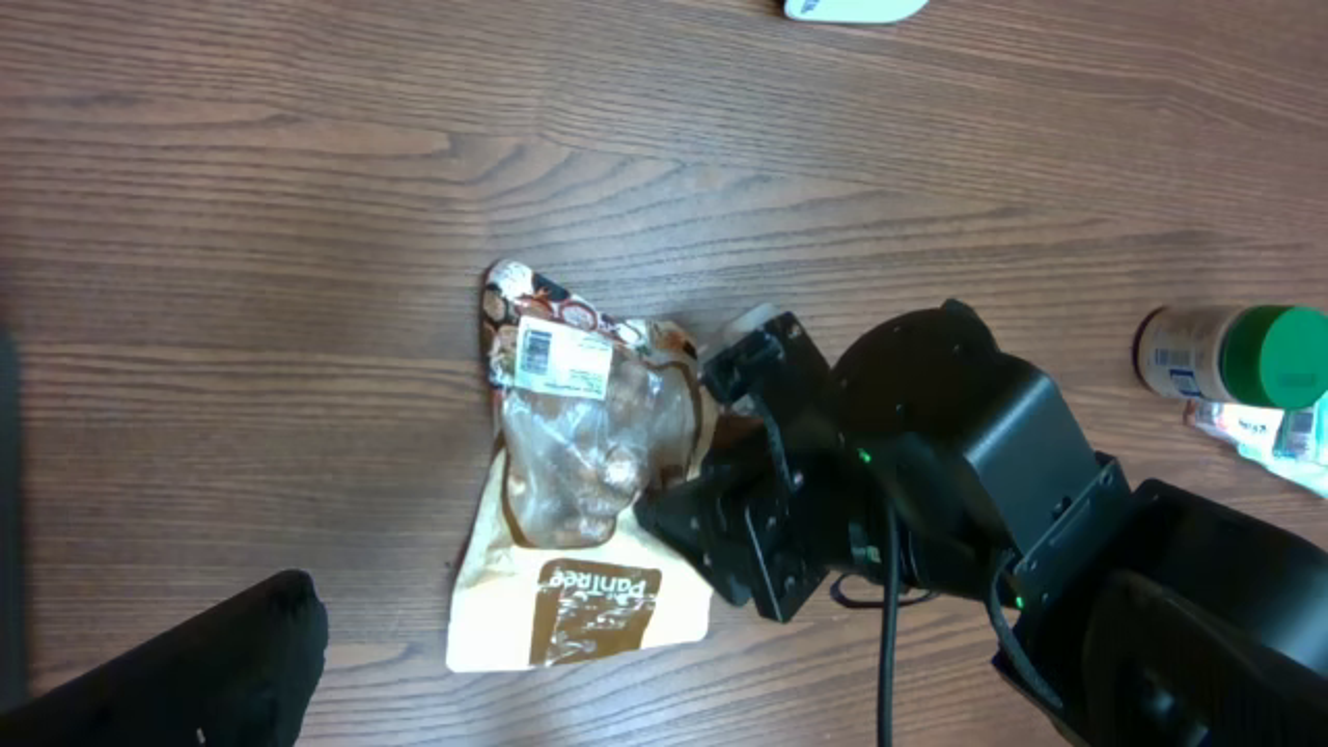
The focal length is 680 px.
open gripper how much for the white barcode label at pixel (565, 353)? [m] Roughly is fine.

~0.05 meters.

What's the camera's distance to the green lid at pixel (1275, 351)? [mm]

~413 millimeters.

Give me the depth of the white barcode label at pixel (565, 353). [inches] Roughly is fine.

~14 inches.

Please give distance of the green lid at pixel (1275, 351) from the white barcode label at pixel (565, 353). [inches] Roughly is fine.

~17 inches.

